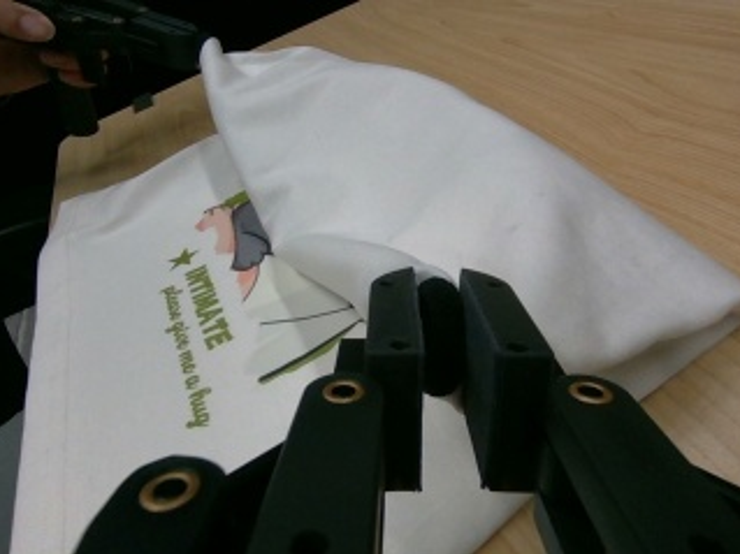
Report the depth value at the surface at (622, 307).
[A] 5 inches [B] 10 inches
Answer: [A]
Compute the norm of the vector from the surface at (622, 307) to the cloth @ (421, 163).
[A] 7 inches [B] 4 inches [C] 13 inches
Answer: [B]
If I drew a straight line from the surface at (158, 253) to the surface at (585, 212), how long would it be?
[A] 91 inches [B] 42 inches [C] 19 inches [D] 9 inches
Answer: [D]
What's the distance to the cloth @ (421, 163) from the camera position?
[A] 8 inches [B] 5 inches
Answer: [A]
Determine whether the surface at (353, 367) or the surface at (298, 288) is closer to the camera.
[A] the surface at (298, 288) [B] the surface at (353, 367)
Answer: [B]
